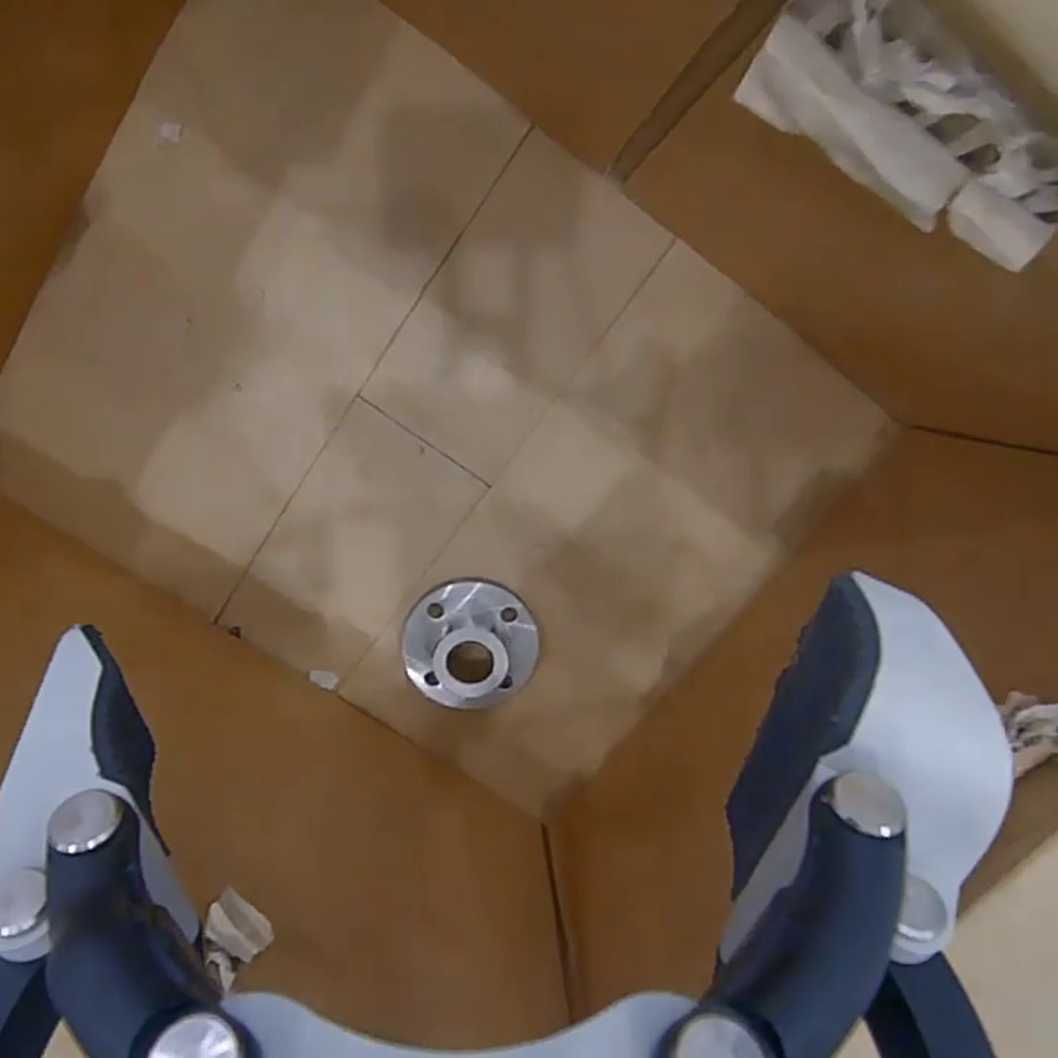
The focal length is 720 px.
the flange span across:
2.2 inches.
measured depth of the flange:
11.6 inches.
